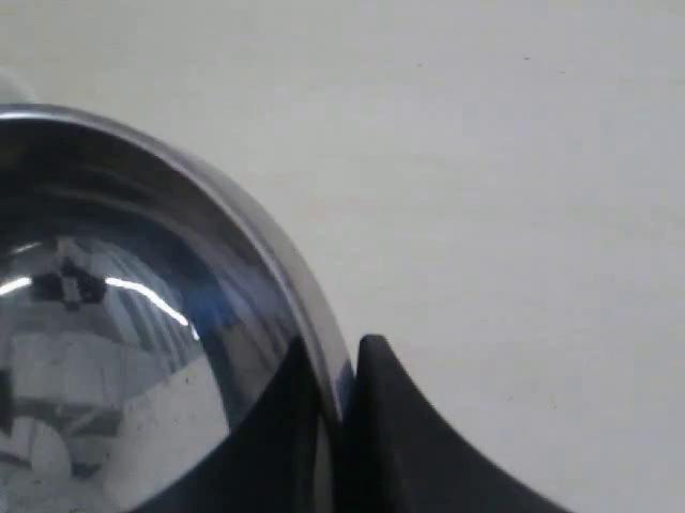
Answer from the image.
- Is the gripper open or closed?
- The gripper looks closed or nearly closed, with its dark fingers close together at the object's rim.
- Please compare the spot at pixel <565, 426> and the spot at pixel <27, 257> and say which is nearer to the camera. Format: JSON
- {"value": "spot at pixel <27, 257>"}
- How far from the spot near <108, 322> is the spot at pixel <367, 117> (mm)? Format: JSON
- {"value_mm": 197}
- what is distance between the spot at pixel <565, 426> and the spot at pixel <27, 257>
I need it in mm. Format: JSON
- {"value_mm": 258}
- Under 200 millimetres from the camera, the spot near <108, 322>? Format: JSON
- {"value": true}
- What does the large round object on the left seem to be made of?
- It seems to be made of shiny metal, probably stainless steel.
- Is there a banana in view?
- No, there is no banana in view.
